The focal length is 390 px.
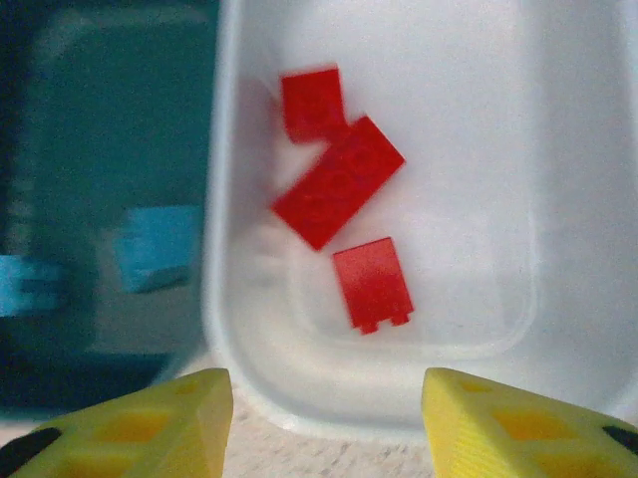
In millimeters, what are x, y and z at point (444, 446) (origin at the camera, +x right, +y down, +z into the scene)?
(25, 42, 80)

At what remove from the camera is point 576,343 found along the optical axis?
0.169m

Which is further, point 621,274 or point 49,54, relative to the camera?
point 49,54

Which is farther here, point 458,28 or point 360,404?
point 458,28

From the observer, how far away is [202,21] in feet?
0.770

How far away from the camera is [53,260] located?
23.0 centimetres

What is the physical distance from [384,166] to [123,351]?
0.572 feet

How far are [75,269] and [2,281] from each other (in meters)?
0.035

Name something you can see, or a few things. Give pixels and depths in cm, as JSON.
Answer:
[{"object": "white bin", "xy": [470, 149], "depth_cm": 20.8}]

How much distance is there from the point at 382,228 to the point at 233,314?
9.3cm

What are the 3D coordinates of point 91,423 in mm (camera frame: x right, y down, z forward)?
(-39, 30, 65)

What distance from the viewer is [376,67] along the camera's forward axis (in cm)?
22.1

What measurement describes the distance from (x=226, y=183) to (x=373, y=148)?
0.249 feet

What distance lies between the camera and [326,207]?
0.192m

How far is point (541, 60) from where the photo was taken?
200mm

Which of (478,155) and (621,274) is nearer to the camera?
(621,274)

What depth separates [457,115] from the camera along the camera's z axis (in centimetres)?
21.2

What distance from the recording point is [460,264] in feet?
0.659
